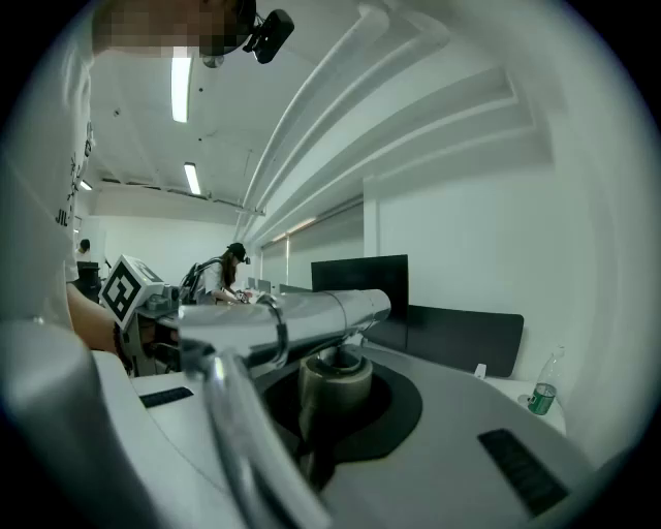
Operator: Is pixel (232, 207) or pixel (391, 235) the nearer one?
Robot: Pixel (391, 235).
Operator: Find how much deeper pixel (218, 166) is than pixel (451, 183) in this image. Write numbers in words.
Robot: One hundred seventy-one centimetres.
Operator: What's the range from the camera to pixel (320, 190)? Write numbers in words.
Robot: One hundred thirty-five centimetres.
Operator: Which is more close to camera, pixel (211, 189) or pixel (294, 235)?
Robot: Pixel (294, 235).
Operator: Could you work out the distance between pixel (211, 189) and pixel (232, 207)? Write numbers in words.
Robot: Seventy-three centimetres.
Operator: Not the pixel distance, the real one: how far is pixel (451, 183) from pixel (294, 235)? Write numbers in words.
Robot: One hundred ninety-eight centimetres.
